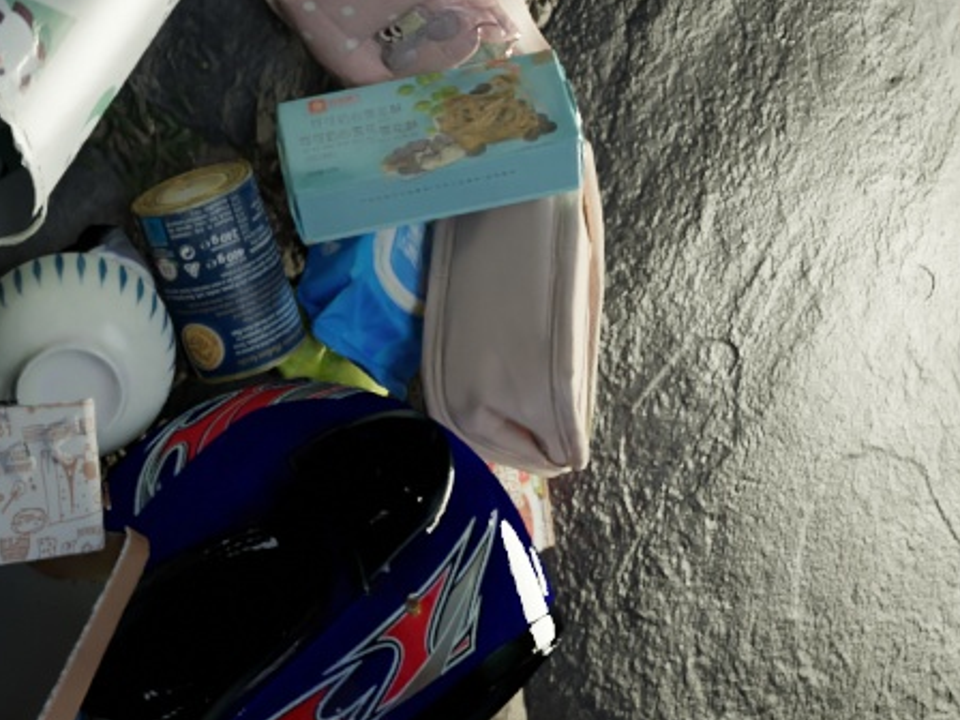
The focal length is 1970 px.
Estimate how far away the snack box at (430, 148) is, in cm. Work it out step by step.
Endpoints: (283, 178), (580, 119)
True size ≈ 17.9 cm
Size in the image = sqrt((580 - 283)^2 + (178 - 119)^2) = 303 px
Depth = focal length * true size / size in the image = 1970 * 17.9 / 303 = 116.4 cm
